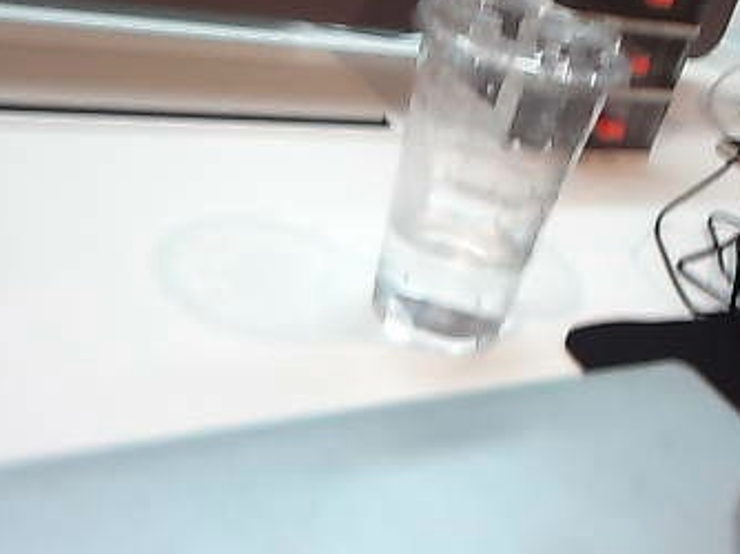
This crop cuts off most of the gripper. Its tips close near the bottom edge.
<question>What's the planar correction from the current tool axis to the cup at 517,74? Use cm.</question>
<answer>Shift 3.8 cm to the right and 9.0 cm down.</answer>
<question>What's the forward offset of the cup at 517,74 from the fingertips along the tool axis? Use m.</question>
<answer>0.286 m more.</answer>
